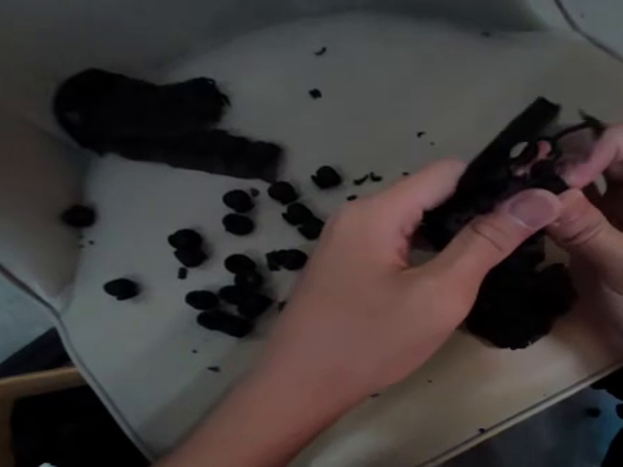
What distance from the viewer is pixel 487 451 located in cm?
55.7

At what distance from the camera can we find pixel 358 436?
237 millimetres

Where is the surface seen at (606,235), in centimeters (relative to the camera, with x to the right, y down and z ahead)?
(10.7, -0.1, 14.4)

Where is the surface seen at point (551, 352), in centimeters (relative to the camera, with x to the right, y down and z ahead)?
(14.0, 9.0, 22.2)

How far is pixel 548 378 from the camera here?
8.75 inches

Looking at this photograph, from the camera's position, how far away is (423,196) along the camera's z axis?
0.153 metres

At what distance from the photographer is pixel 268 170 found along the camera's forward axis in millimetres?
336

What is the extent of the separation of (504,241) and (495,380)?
0.475 feet

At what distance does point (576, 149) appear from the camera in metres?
0.134

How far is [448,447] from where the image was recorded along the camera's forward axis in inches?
8.88

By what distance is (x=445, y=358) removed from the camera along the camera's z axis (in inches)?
9.26

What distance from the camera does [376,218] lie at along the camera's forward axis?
14.6 centimetres

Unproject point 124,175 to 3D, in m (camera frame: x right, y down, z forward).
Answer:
(-0.127, -0.049, 0.372)
